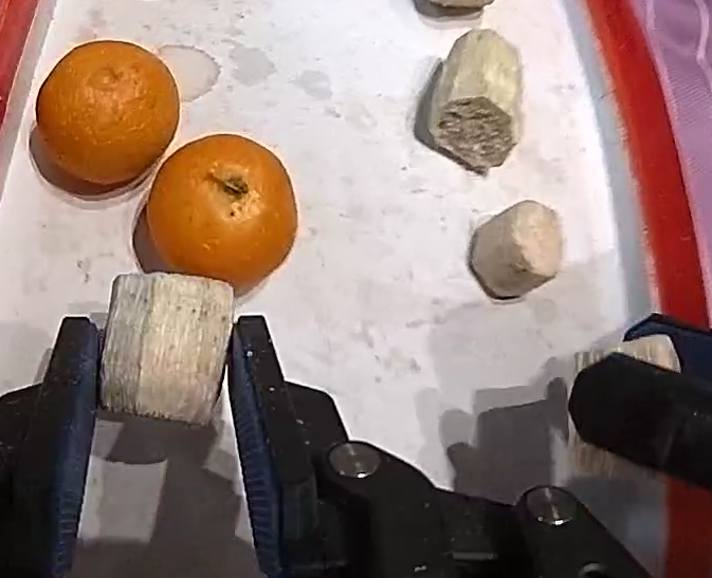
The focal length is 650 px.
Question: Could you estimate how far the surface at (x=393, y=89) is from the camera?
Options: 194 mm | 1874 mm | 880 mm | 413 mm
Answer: 194 mm

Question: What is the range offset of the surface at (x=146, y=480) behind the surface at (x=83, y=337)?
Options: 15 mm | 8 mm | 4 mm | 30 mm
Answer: 30 mm

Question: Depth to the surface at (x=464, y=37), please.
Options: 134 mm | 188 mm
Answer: 188 mm

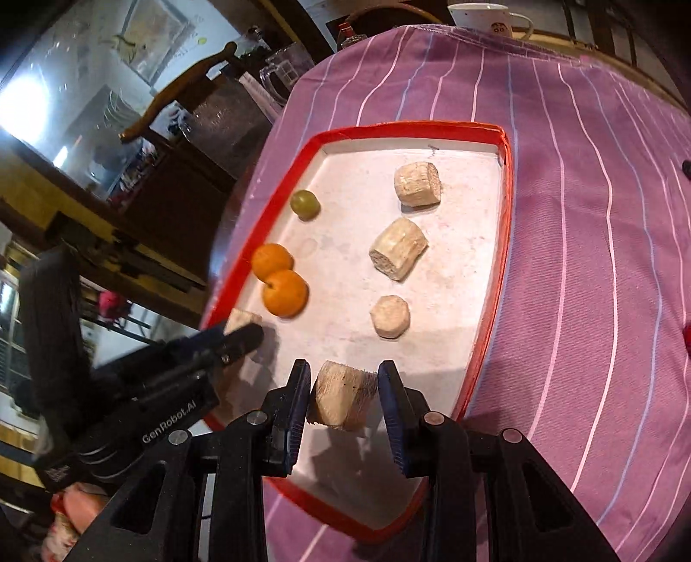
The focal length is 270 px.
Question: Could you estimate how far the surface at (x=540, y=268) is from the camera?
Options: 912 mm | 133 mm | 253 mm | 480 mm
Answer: 133 mm

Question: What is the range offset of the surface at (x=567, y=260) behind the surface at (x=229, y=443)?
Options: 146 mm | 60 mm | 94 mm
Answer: 60 mm

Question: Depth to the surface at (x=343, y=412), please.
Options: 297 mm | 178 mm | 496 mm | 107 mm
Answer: 107 mm

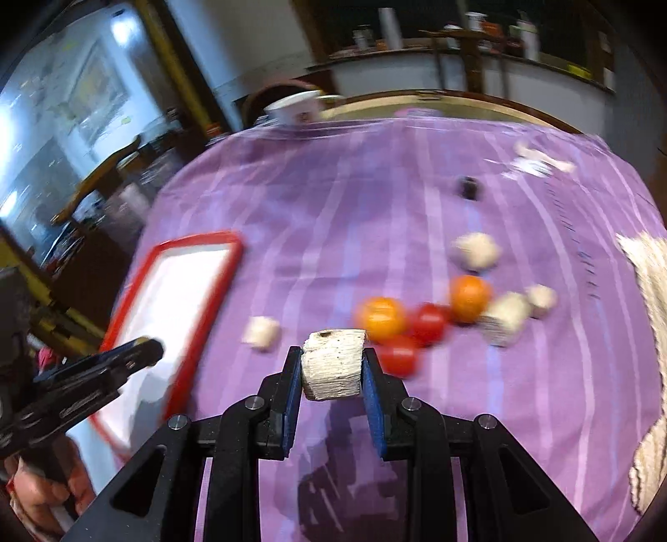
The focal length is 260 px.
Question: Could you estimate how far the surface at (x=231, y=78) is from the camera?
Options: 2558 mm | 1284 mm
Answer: 1284 mm

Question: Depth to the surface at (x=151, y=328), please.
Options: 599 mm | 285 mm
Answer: 285 mm

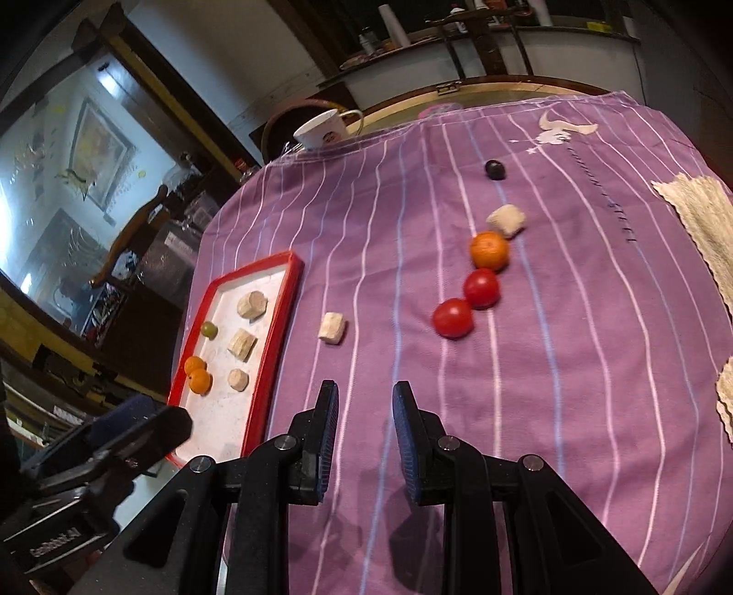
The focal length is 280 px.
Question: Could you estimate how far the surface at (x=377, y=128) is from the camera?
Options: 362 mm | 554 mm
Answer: 554 mm

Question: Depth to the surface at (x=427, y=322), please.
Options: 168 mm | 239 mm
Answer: 239 mm

